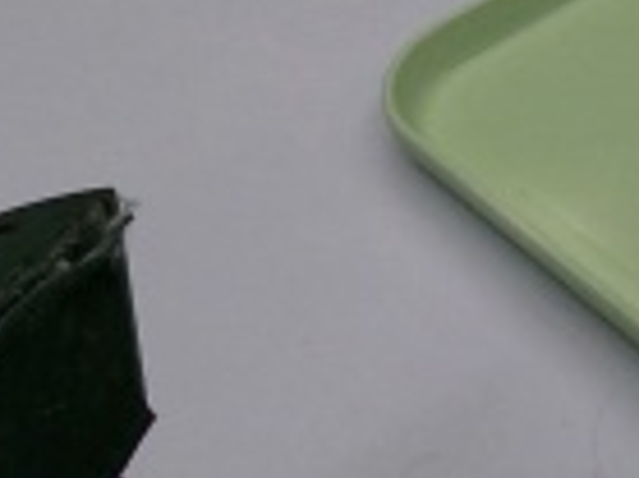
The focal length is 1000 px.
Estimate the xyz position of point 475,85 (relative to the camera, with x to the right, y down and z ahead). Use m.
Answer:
(0.042, -0.042, 0.267)

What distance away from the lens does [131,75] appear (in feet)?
1.04

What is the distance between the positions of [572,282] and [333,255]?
0.200 feet

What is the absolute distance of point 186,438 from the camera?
21.4 cm

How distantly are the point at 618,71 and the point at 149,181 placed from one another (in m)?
0.13

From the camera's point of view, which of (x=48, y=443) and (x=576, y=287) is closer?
(x=48, y=443)

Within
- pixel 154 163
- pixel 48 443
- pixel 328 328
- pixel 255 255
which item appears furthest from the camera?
pixel 154 163

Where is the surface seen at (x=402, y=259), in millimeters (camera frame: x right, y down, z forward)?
(20, 5, 234)

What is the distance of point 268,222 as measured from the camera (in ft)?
0.84

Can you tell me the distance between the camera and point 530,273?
220 millimetres

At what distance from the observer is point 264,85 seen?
11.73 inches

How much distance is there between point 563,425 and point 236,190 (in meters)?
0.11

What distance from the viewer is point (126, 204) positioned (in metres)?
0.27

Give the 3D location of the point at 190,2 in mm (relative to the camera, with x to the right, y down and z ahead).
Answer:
(-40, -77, 342)

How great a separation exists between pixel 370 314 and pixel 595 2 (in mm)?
122

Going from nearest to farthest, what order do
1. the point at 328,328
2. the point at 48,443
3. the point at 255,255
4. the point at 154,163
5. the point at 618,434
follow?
the point at 48,443
the point at 618,434
the point at 328,328
the point at 255,255
the point at 154,163

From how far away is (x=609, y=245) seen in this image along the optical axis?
0.21 m

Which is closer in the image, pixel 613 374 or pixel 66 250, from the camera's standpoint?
pixel 66 250

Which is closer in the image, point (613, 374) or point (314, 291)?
point (613, 374)

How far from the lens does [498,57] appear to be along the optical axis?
0.27m

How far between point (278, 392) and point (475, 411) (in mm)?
43

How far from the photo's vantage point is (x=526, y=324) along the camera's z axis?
8.29 inches

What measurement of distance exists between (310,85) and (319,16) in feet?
0.12
